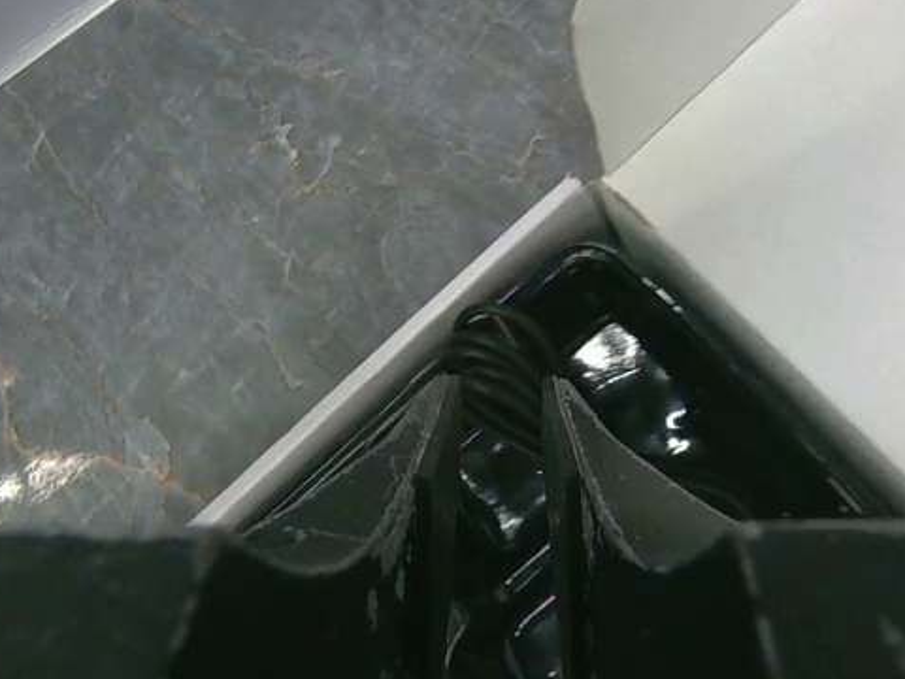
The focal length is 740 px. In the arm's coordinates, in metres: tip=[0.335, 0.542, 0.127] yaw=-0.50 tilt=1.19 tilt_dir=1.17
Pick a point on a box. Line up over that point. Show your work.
Box: at (847, 57)
Going straight down, the gripper lands at: (581, 450)
Gap right in the picture ≈ 0.085 m
Gap up in the picture ≈ 0.091 m
Picture right, in the arm's axes = (cos(yaw), sin(yaw)) = (cos(-0.50), sin(-0.50)) = (0.878, -0.479)
Picture up, in the arm's axes = (-sin(yaw), cos(yaw)) = (0.479, 0.878)
Move = gap right × picture right + gap up × picture up = 0.085 × (0.878, -0.479) + 0.091 × (0.479, 0.878) = (0.118, 0.039) m
New position = tip + move = (0.335, 0.542) + (0.118, 0.039) = (0.453, 0.581) m
Length of the move = √(0.118² + 0.039²) = 0.124 m
Lined up already (within 0.02 m)? 0.124 ≥ 0.02, so no
